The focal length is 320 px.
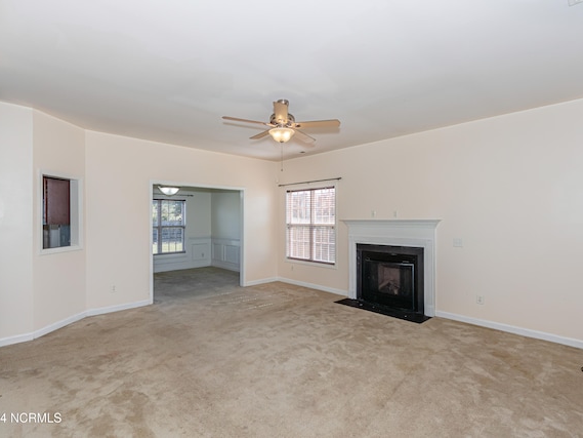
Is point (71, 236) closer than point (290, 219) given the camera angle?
Yes

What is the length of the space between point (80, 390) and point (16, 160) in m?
2.75

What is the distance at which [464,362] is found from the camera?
10.5 ft

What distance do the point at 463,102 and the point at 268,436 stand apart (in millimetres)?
3734

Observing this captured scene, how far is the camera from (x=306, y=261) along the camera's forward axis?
22.2 feet

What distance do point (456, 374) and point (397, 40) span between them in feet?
9.58

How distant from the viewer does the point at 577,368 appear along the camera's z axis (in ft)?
10.1

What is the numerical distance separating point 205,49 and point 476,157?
3680mm

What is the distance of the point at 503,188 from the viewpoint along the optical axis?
4.09m

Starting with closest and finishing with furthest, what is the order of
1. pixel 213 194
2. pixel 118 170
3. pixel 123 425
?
pixel 123 425 → pixel 118 170 → pixel 213 194

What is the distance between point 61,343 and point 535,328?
5632 millimetres

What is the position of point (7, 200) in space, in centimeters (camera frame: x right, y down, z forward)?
(-325, -21, 377)

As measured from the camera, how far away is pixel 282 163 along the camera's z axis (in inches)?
287

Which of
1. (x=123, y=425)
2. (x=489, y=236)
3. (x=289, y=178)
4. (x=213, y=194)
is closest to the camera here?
(x=123, y=425)

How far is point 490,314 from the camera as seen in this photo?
4237 millimetres

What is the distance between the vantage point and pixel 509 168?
403cm

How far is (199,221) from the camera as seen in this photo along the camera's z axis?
9.71 metres

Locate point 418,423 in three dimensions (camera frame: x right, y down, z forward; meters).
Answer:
(0.91, 1.46, 2.30)

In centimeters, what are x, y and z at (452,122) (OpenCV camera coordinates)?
(220, -131, 436)

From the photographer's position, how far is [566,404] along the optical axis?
249 centimetres

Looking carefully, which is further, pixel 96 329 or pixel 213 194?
pixel 213 194

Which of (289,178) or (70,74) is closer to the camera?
(70,74)

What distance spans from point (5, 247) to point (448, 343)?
5.20 meters
